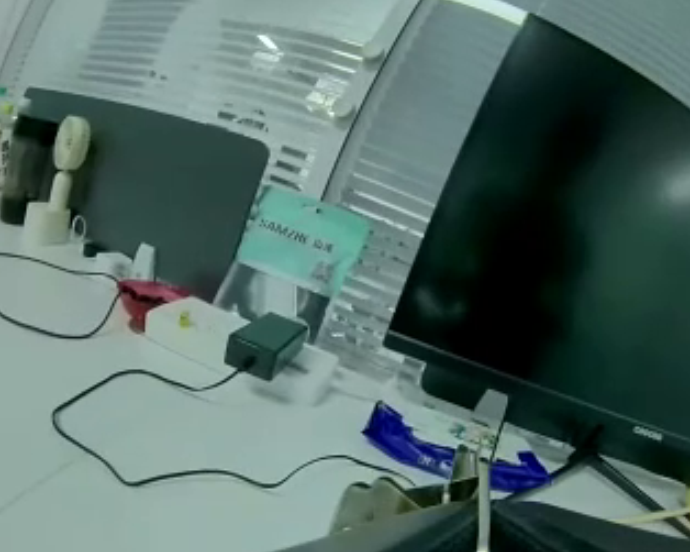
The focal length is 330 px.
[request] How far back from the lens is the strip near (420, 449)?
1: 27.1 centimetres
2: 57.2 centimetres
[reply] 1: 27.1 centimetres
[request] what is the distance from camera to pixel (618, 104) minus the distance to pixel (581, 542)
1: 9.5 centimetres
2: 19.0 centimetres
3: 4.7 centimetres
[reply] 2: 19.0 centimetres
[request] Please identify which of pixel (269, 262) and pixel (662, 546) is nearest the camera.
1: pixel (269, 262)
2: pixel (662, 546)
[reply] 2: pixel (662, 546)
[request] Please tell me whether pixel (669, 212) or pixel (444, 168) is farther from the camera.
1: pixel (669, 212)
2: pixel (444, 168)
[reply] 2: pixel (444, 168)
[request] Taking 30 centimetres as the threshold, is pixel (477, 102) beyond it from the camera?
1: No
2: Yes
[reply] 2: Yes
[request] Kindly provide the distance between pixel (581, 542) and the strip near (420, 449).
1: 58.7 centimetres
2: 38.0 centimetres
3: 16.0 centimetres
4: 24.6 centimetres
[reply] 4: 24.6 centimetres
